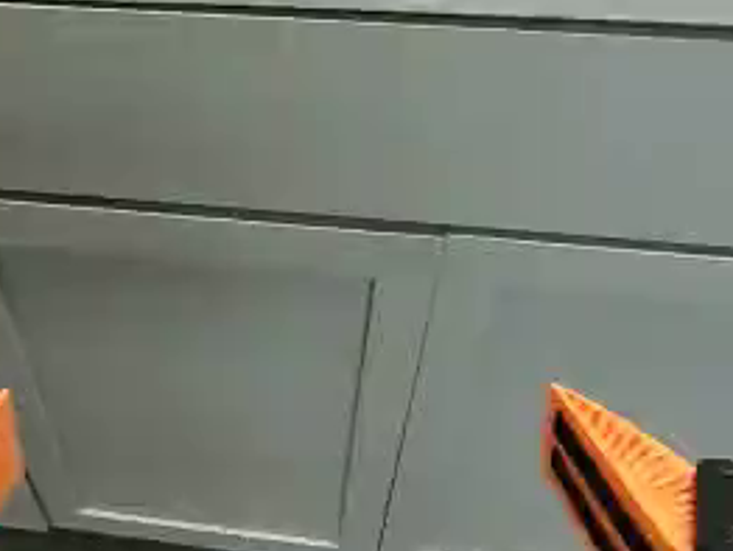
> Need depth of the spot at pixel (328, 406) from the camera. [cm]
roughly 69.0 centimeters
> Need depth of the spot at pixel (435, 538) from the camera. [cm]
roughly 85.8 centimeters
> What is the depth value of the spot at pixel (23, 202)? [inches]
roughly 20.3 inches
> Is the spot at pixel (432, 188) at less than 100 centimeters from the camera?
yep
